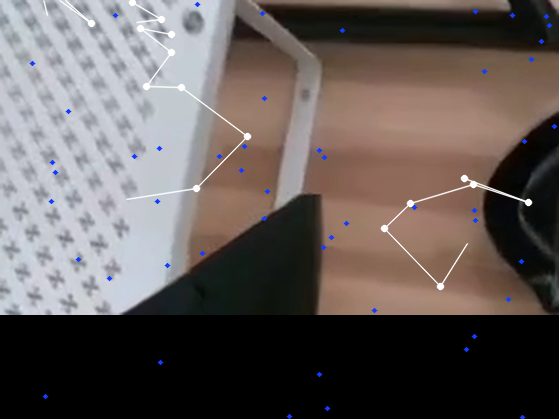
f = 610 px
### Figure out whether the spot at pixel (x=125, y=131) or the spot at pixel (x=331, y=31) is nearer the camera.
The spot at pixel (x=125, y=131)

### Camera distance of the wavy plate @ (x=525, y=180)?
30.5 centimetres

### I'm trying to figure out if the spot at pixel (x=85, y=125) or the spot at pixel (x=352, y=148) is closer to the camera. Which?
The spot at pixel (x=85, y=125)

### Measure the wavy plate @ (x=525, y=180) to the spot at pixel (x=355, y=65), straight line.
12.5 centimetres

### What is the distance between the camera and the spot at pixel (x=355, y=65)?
37.1 centimetres

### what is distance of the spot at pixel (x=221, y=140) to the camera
39.9 centimetres

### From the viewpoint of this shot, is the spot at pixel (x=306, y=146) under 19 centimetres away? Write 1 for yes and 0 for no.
0

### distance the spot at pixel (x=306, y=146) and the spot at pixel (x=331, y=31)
7.1 centimetres

